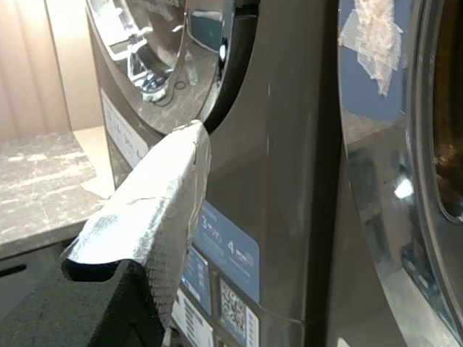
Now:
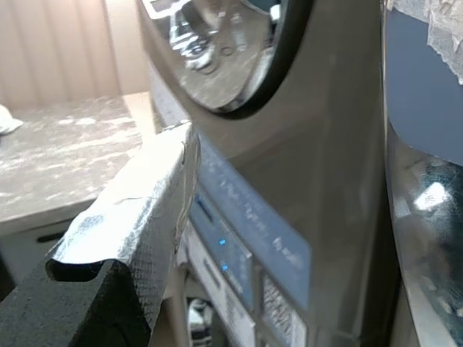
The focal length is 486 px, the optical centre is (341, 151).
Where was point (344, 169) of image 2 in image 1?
[283, 178]
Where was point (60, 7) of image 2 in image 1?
[9, 48]
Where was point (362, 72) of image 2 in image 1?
[292, 101]
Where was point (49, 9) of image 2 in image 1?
out of view
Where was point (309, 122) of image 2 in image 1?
[253, 143]
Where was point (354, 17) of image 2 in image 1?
[284, 59]
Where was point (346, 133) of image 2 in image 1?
[283, 149]
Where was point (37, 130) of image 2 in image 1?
out of view
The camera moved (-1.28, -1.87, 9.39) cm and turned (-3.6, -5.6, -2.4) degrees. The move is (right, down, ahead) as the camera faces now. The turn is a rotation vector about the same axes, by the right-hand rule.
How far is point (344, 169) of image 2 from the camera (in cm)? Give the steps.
Match in image 1: (283, 178)
Lens distortion: small
With the camera's turn undone = (283, 178) rotated by (3.6, 5.6, 2.4) degrees = (330, 146)
Parallax in y = 146 - 169 = -23 px
Pixels from centre = 146 - 151 = -5 px
Depth = (focal length * move down - pixels from centre * move ahead) / parallax = (486 * (-1.87) - (-5) * 9.39) / (-23) = (-908.82 - (-46.95)) / (-23) = -861.87 / (-23) = 37.5 cm
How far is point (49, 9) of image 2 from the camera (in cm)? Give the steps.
Match in image 1: out of view, so can't triangulate
Depth ≈ 128.0 cm
